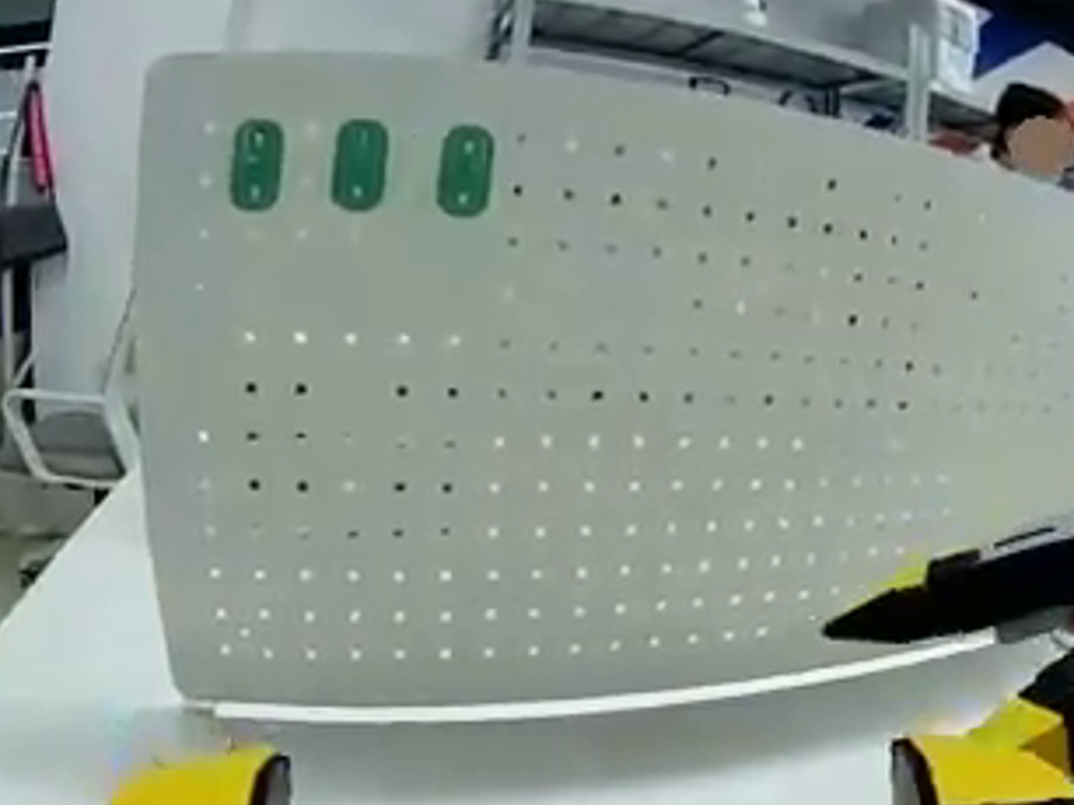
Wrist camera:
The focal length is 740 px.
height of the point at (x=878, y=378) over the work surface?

22.2 centimetres

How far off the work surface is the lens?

28.5 centimetres

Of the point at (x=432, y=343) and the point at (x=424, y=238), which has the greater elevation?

the point at (x=424, y=238)

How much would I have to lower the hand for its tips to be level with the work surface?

20.8 centimetres

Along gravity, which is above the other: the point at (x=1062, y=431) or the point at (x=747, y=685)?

the point at (x=1062, y=431)

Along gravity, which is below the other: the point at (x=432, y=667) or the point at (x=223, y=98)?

the point at (x=432, y=667)

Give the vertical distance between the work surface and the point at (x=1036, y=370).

23.5 centimetres

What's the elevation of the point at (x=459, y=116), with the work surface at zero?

34.3 centimetres

